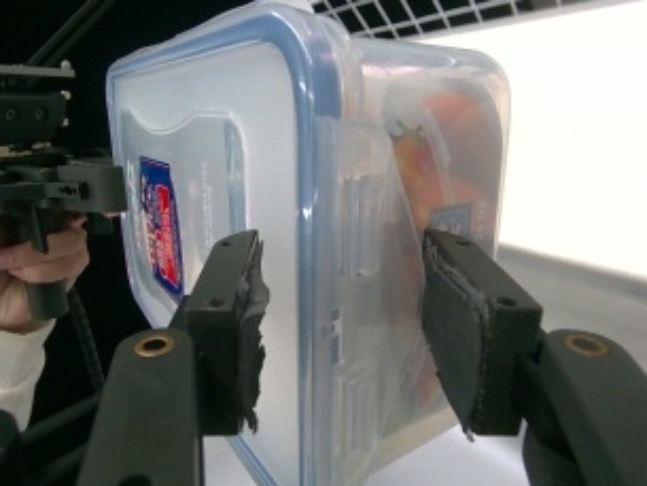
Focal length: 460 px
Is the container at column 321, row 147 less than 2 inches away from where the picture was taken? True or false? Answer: False.
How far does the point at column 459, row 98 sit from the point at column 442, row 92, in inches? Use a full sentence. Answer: Taking depth into account, the point at column 442, row 92 and the point at column 459, row 98 are 0.3 inches apart.
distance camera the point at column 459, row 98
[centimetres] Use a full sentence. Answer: From the lens, the point at column 459, row 98 is about 11.6 centimetres away.
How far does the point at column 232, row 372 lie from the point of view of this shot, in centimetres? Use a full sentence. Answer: Relative to the camera, the point at column 232, row 372 sits at a depth of 7.4 centimetres.
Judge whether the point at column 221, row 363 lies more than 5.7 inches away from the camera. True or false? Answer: False.
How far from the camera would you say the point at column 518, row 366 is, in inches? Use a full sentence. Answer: The camera is separated from the point at column 518, row 366 by 2.9 inches.
